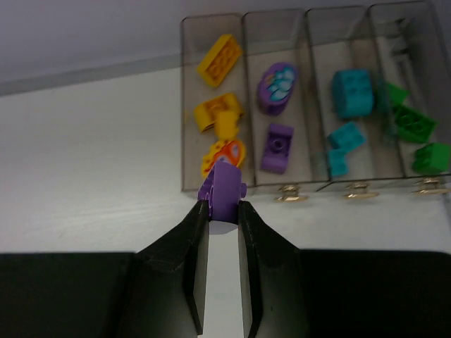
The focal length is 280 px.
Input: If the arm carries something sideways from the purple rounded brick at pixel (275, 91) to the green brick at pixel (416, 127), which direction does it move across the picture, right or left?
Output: Right
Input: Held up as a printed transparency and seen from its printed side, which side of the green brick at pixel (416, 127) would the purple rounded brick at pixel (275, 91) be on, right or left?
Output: Left
